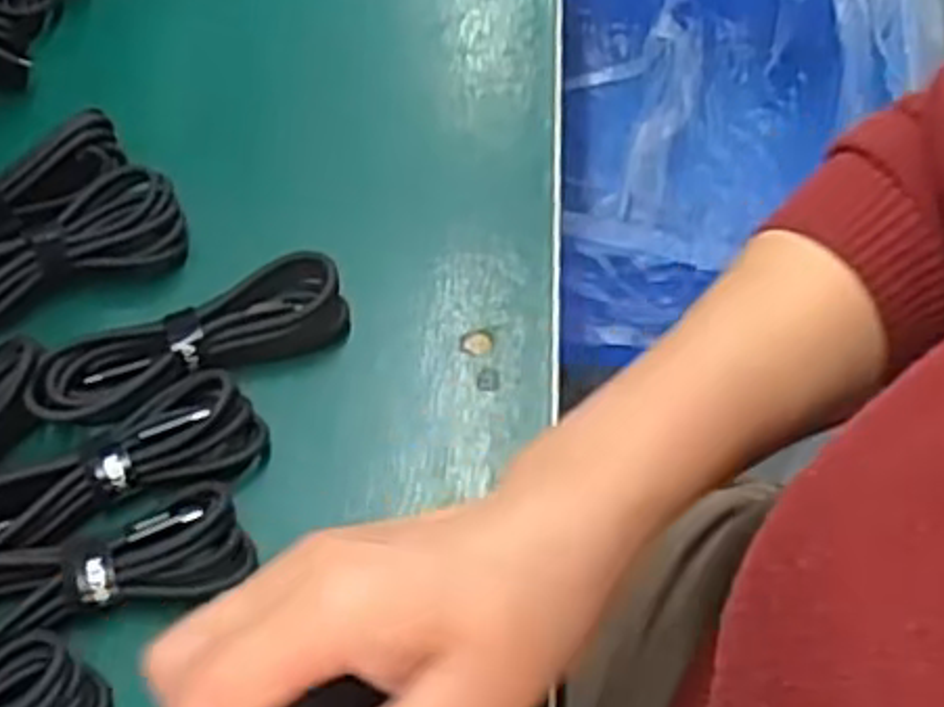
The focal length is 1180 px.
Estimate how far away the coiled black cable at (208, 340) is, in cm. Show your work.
Endpoints: (26, 397), (342, 292)
Real span: about 12.1 cm
Span in pixels = sqrt((342 - 26)^2 + (397 - 292)^2) = 333 px
Depth = focal length * real span / span in pixels = 1180 * 12.1 / 333 = 42.9 cm
